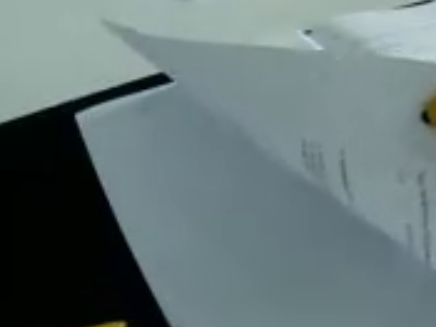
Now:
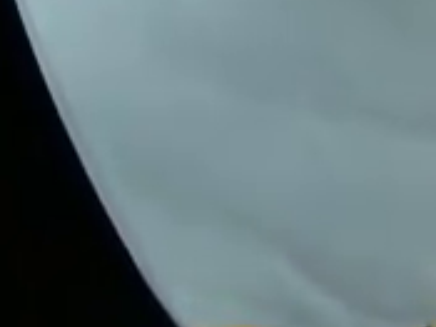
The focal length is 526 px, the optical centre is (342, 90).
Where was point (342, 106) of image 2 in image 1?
[349, 277]
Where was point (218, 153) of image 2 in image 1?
[258, 308]
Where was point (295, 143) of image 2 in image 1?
[314, 304]
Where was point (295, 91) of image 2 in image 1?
[315, 263]
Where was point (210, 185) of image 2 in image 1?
out of view
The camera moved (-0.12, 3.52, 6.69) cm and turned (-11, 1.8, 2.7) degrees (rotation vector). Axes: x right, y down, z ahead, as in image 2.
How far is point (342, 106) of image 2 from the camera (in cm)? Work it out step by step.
In image 1: (349, 277)
Lens distortion: too large to triangulate
Depth ≈ 17.9 cm
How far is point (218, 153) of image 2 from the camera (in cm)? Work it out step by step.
In image 1: (258, 308)
Lens distortion: too large to triangulate
Depth ≈ 16.3 cm
